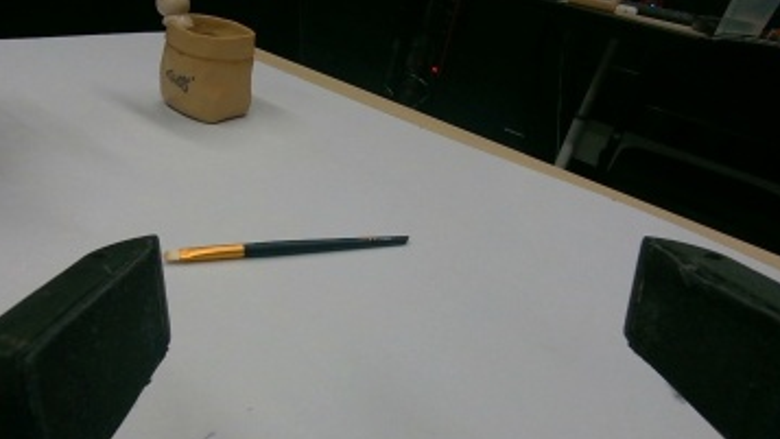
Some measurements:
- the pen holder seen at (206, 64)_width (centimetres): 7.6
